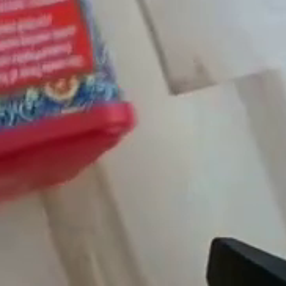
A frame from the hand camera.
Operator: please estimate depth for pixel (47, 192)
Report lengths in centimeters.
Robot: 17 cm
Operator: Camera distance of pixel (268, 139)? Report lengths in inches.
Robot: 8 in
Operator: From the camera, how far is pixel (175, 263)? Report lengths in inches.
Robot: 7 in
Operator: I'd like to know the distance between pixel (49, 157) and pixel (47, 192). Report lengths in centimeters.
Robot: 6 cm
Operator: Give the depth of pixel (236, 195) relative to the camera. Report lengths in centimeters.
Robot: 19 cm
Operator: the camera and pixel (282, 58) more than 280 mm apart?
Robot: Nope
